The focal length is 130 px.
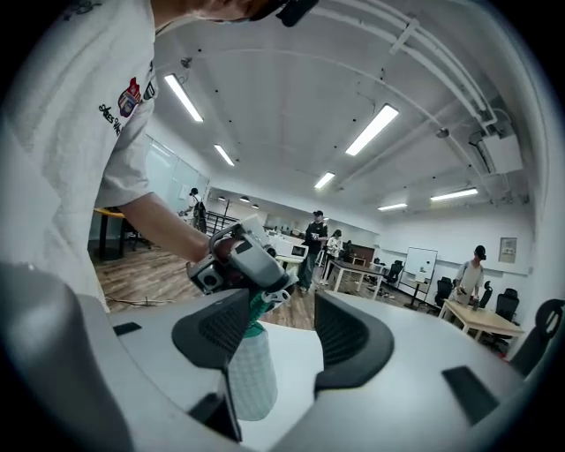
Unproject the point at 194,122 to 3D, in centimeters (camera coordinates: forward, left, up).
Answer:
(305.1, 261.3, 315.5)

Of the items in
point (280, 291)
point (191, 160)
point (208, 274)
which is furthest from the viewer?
point (191, 160)

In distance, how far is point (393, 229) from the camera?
492.4cm

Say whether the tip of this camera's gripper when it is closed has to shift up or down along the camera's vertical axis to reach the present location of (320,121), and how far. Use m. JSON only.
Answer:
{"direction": "up", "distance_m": 2.464}

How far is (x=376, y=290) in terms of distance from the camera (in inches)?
108.08

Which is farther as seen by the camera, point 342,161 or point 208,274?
point 342,161

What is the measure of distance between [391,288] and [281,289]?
639.8 centimetres

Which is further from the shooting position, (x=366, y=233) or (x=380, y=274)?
(x=366, y=233)

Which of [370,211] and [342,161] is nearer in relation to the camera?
[342,161]

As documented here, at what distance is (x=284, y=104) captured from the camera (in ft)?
7.71

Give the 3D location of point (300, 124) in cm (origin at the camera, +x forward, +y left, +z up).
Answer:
(282.2, -49.9, 251.2)

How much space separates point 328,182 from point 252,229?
227.30 inches

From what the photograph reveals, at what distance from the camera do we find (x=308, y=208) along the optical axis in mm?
5658

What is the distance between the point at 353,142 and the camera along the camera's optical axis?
1880 millimetres

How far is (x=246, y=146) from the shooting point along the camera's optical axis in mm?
4381

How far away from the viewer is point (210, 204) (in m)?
5.76

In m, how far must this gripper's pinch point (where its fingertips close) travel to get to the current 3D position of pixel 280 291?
0.01

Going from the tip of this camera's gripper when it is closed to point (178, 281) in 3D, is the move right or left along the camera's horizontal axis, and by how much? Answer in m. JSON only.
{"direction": "left", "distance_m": 1.625}

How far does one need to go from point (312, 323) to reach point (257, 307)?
2113 millimetres

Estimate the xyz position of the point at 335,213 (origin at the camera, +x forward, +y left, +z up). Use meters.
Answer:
(5.606, -2.439, 0.543)

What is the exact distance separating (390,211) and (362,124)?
4.85m

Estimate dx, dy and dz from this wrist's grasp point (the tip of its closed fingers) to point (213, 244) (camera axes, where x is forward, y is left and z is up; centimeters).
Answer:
(8.5, 9.6, 2.4)

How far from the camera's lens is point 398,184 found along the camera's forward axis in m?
3.38

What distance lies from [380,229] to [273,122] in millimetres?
6272

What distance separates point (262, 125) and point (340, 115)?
6.794ft

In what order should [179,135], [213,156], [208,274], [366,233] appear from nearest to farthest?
[208,274] < [179,135] < [213,156] < [366,233]

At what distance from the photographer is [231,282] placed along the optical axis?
0.18 meters
